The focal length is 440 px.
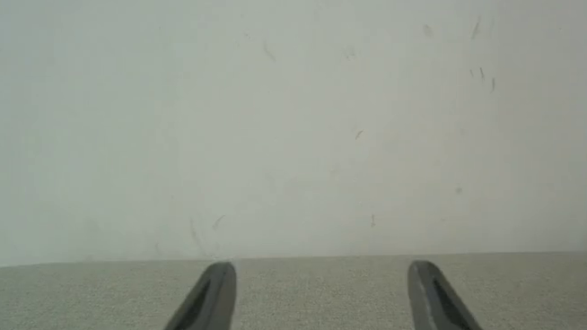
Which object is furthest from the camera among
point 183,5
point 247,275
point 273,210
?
point 273,210

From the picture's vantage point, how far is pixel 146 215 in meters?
0.64

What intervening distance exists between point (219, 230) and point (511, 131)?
43.2 cm

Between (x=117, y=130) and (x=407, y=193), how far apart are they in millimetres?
396

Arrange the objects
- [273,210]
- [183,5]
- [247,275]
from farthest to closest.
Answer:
[273,210] > [183,5] > [247,275]

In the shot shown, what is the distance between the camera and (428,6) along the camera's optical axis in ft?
1.82

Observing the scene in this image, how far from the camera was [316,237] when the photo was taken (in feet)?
2.12

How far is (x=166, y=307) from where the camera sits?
40.4 cm

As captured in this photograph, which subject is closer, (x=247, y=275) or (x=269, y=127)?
(x=247, y=275)

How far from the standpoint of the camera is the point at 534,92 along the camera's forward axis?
0.58 m

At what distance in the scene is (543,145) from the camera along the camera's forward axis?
23.80 inches

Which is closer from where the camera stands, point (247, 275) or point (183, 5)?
point (247, 275)

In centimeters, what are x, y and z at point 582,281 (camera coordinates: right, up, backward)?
(29.8, -11.9, -42.6)

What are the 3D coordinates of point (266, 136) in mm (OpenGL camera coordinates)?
(-36, 36, -604)

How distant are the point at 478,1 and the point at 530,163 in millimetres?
235

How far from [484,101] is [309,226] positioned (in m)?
0.30

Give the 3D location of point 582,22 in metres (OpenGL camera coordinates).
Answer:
(0.369, 0.184, -0.556)

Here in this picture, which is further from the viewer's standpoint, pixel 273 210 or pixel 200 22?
pixel 273 210

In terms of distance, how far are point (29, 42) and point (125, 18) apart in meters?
0.12

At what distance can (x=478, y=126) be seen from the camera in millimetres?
598

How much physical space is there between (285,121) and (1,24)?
1.142 ft

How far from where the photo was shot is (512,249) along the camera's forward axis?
0.65 metres

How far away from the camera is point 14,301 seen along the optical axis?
43.8cm
